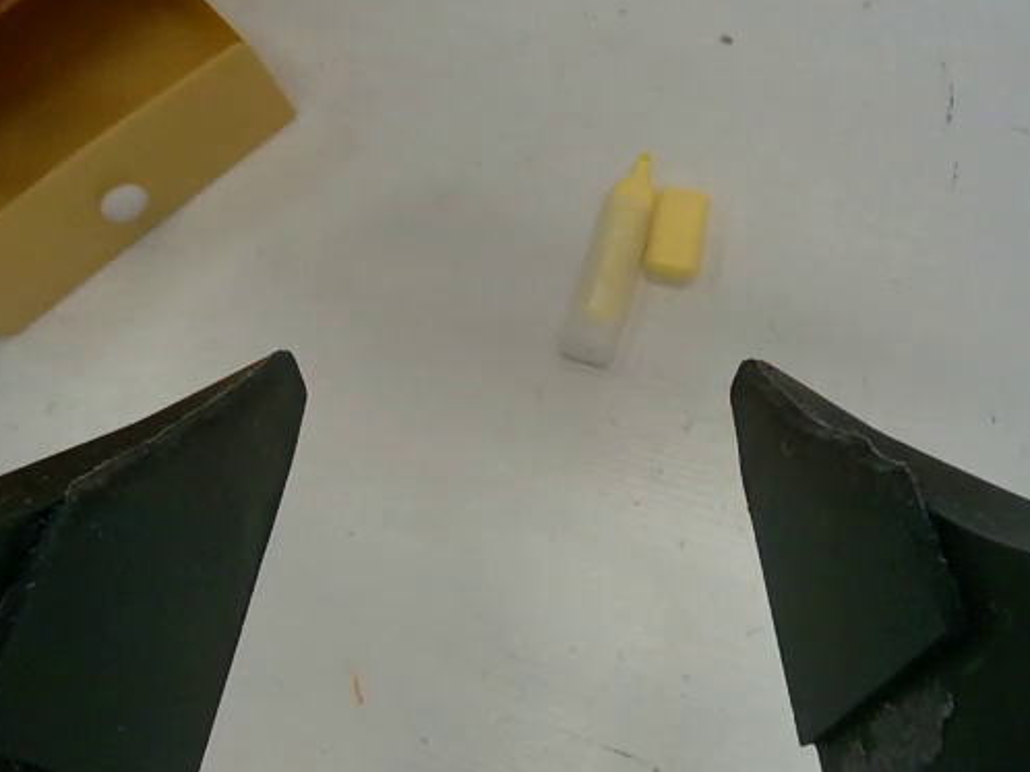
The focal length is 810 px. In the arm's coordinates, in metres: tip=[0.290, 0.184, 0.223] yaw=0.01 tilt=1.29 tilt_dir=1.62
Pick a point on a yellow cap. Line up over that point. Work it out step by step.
Yellow cap: at (675, 251)
Going straight down, the gripper lands at: (598, 518)
Error right in the image ≈ 0.037 m
Error up in the image ≈ 0.111 m
Image right, in the arm's axes = (cos(yaw), sin(yaw)) = (cos(0.01), sin(0.01)) = (1.000, 0.010)
Image up, in the arm's axes = (-sin(yaw), cos(yaw)) = (-0.010, 1.000)
Move = error right · image right + error up · image up = 0.037 · (1.000, 0.010) + 0.111 · (-0.010, 1.000) = (0.036, 0.111) m
New position = tip + move = (0.290, 0.184) + (0.036, 0.111) = (0.326, 0.295) m
Length of the move = √(0.036² + 0.111²) = 0.117 m
Lined up before moving (within 0.02 m)? 0.117 ≥ 0.02, so no
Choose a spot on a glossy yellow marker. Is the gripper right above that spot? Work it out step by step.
Glossy yellow marker: at (592, 330)
Going straight down, the gripper lands at: (598, 518)
Error right in the image ≈ 0.000 m
Error up in the image ≈ 0.078 m
Image right, in the arm's axes = (cos(yaw), sin(yaw)) = (cos(0.01), sin(0.01)) = (1.000, 0.010)
Image up, in the arm's axes = (-sin(yaw), cos(yaw)) = (-0.010, 1.000)
Move = error right · image right + error up · image up = 0.000 · (1.000, 0.010) + 0.078 · (-0.010, 1.000) = (-0.001, 0.078) m
New position = tip + move = (0.290, 0.184) + (-0.001, 0.078) = (0.289, 0.262) m
Length of the move = √((-0.001)² + 0.078²) = 0.078 m
Lined up (within 0.02 m)? 0.078 ≥ 0.02, so no
